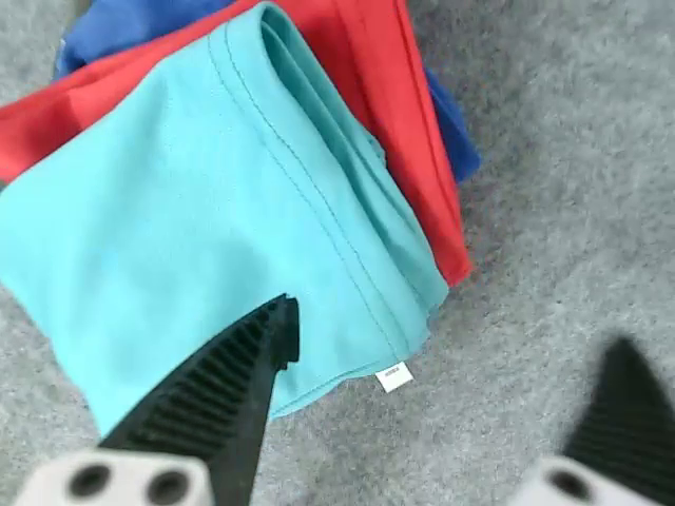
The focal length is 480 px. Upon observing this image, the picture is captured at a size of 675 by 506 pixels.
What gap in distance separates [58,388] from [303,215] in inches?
8.05

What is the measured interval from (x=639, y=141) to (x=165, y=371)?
237 millimetres

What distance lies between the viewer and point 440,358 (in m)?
0.264

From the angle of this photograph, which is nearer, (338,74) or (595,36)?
(338,74)

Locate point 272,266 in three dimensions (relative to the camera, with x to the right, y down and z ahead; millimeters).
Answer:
(-22, 7, 180)

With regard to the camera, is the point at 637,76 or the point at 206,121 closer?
the point at 206,121

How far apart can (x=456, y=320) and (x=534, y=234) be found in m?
0.060

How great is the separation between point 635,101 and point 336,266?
165 mm

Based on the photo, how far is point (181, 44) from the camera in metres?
0.169

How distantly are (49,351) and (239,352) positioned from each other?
0.712ft

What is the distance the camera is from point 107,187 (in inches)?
6.65

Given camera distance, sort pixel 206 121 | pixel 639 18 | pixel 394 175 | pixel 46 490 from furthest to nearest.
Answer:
pixel 639 18
pixel 394 175
pixel 206 121
pixel 46 490

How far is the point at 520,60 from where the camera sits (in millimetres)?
222

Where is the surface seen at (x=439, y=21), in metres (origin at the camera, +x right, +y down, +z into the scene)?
(0.049, -0.103, 0.220)

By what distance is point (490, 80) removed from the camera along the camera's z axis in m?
0.225

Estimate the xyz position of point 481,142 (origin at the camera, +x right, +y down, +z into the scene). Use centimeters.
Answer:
(7.3, -5.1, 23.3)

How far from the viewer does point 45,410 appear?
281 mm

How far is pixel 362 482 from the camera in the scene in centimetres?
28.5

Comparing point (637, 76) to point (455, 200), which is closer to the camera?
point (455, 200)

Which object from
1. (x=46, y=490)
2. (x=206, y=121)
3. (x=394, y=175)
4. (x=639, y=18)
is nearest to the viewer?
(x=46, y=490)

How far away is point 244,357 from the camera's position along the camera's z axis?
0.106 meters

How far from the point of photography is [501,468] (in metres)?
0.280

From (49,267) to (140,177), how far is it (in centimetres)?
5.4
